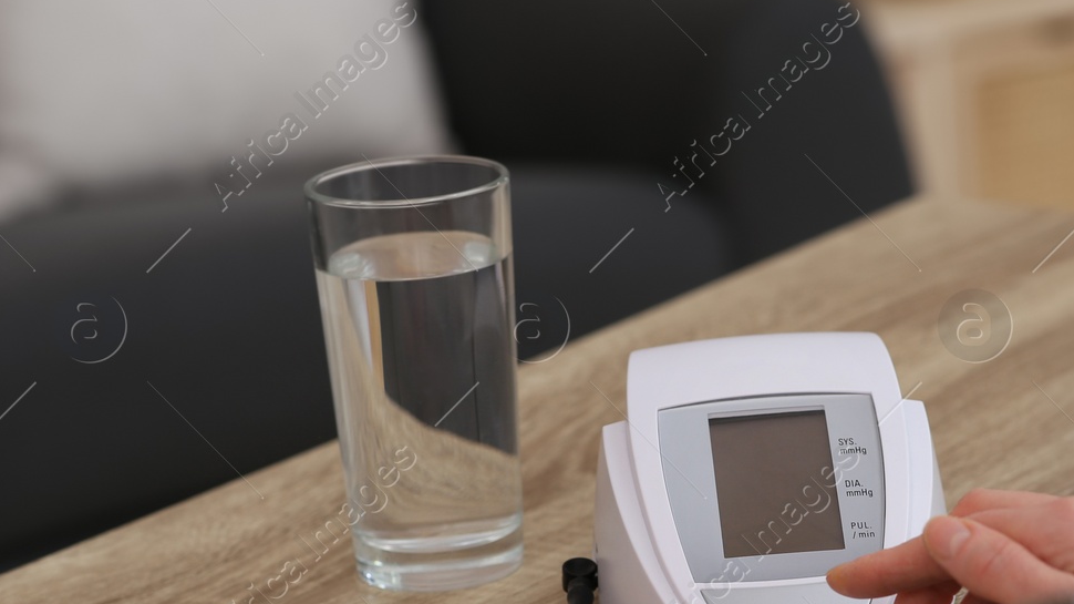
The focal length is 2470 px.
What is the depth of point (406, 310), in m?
0.796
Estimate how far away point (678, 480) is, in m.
0.785
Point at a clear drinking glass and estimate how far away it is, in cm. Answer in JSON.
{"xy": [423, 365], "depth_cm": 80.4}
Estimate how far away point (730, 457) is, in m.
0.789
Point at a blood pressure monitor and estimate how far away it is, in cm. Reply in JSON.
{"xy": [758, 503], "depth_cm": 78.4}
